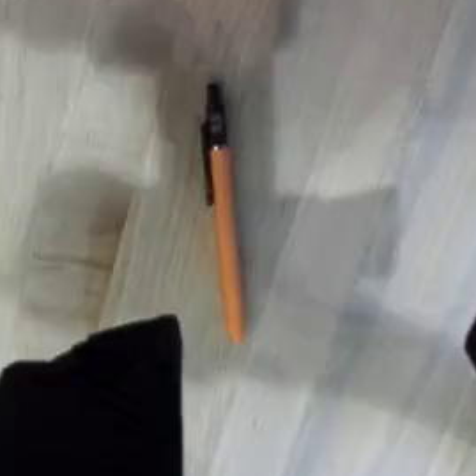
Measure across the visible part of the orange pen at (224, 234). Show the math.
Actual span ≈ 14.5 cm
Opposite edges: (210, 84), (235, 343)
Span in pixels = √((235 - 210)² + (343 - 84)²) = 260 px
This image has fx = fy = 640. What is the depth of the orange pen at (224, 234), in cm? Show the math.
Depth = focal length · actual span / span in pixels = 640 · 14.5 / 260 = 35.7 cm
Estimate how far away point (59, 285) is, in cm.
37.0
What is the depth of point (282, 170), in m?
0.357
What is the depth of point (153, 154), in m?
0.351
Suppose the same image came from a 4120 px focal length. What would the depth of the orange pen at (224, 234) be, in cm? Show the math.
Depth = focal length · actual span / span in pixels = 4120 · 14.5 / 260 = 229.8 cm
